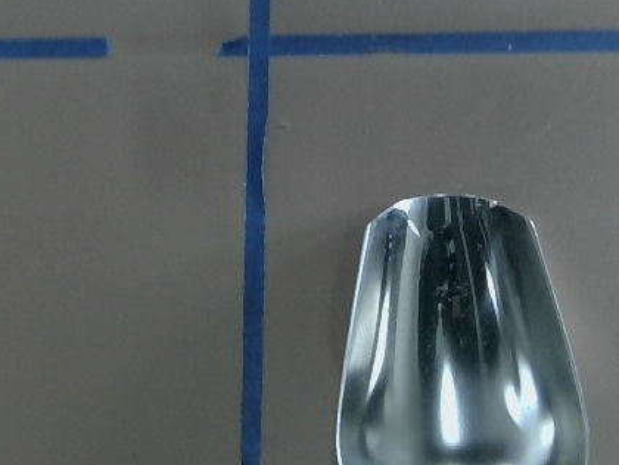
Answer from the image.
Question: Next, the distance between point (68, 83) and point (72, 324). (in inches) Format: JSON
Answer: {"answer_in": 4.5}

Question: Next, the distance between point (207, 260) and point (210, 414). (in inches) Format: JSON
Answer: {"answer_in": 2.8}

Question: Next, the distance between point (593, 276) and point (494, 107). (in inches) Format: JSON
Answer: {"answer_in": 3.4}

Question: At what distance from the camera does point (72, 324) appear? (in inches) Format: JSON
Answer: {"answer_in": 13.0}

